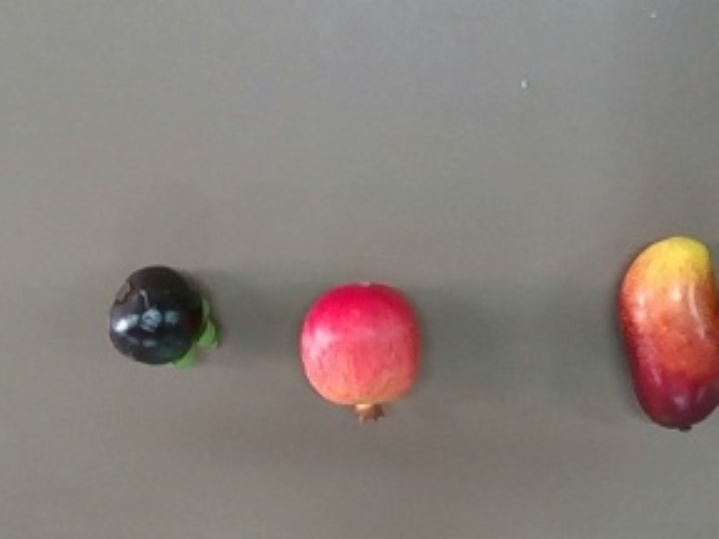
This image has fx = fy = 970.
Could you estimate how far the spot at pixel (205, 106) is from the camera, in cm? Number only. 62.0
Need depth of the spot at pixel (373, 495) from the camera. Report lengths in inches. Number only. 26.5
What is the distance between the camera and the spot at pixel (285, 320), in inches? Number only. 25.6
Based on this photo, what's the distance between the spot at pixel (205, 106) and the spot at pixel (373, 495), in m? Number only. 0.288
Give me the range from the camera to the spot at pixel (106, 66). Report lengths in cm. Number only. 61.8
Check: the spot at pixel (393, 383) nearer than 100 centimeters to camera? yes
